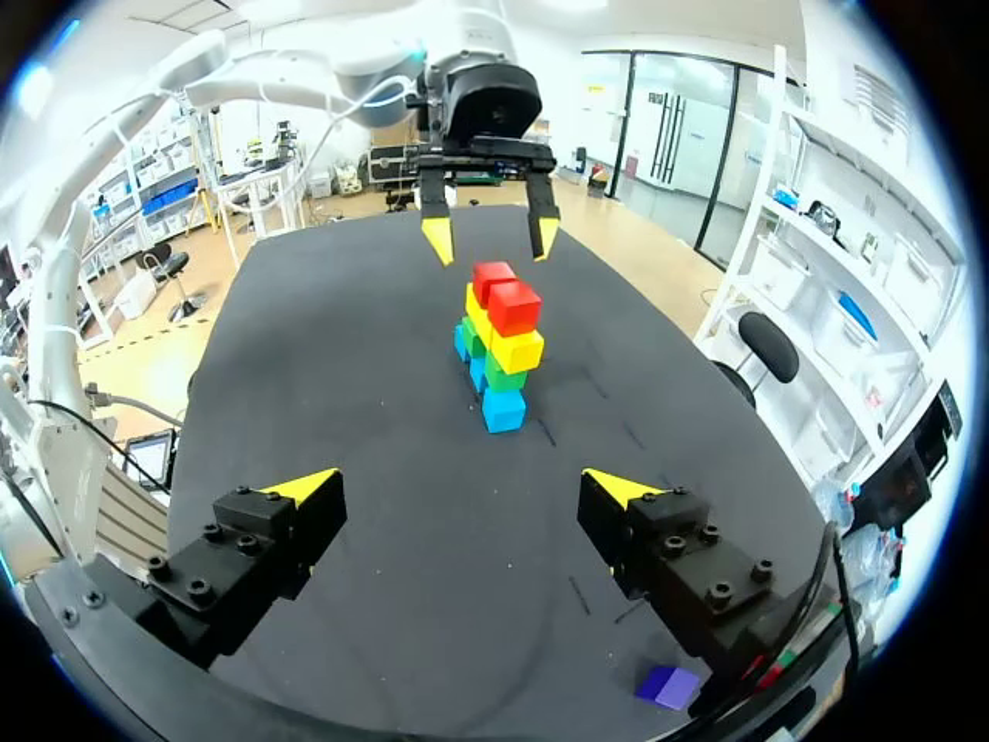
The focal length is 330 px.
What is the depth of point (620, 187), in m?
3.894
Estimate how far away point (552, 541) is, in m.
0.219
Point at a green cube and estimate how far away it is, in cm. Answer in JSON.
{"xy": [499, 382], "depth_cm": 27.6}
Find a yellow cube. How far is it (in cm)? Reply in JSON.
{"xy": [516, 354], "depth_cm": 25.0}
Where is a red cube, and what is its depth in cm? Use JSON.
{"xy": [513, 302], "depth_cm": 23.3}
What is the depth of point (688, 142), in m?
2.720
